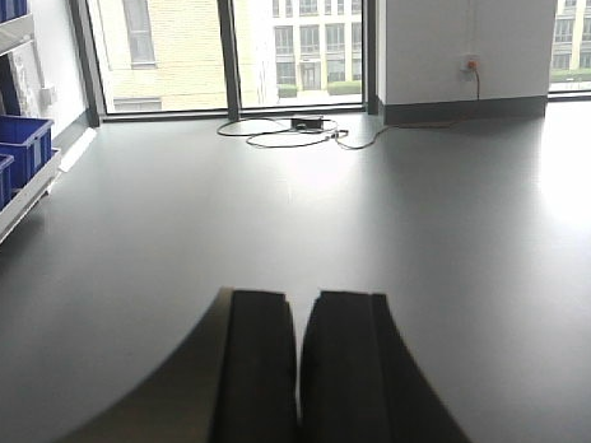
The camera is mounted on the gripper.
How far into the scene is the floor seen at 462,248, counting from the camera? Answer in a sentence. Its depth is about 2.1 metres.
Where along the depth axis is pixel 436,50, counting from the camera? Answer in a sentence. The camera is 3.3 metres from pixel 436,50.
Depth to pixel 478,385, please. Tell me briefly. Maybe 1.5 metres.
